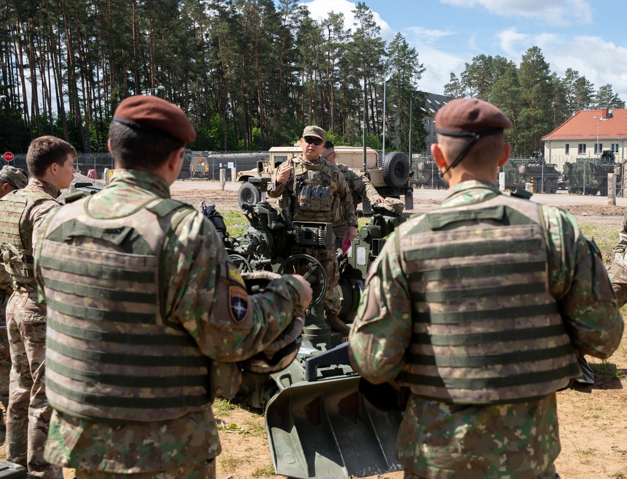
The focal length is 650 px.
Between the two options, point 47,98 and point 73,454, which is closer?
point 73,454

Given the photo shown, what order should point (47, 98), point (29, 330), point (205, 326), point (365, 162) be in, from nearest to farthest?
point (205, 326)
point (29, 330)
point (365, 162)
point (47, 98)

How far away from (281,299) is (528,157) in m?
69.8

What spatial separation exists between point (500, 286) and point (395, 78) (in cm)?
6465

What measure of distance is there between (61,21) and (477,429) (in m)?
47.5

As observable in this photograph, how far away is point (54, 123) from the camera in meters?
48.8

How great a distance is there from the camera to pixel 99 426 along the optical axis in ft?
7.16

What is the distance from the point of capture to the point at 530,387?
2.14 metres

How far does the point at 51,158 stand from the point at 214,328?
238 cm

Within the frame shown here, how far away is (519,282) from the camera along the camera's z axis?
2135 millimetres

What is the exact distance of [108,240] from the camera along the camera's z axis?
2.14 m

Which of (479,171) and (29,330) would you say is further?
(29,330)

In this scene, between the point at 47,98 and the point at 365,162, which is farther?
the point at 47,98

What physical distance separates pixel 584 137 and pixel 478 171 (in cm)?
6964

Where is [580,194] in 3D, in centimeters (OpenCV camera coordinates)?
(1403, -237, 3425)

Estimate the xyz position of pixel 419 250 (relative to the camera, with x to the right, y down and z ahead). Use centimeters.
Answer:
(35, 4, 217)

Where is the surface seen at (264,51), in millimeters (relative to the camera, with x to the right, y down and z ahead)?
(-3880, -15018, 52125)

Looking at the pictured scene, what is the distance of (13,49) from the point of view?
153 ft

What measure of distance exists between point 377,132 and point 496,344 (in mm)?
66173

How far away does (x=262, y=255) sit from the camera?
5855 millimetres

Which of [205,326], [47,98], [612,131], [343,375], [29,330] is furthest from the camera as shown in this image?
[612,131]

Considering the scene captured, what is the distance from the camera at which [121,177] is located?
2.28 m

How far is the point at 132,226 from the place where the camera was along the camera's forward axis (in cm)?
213
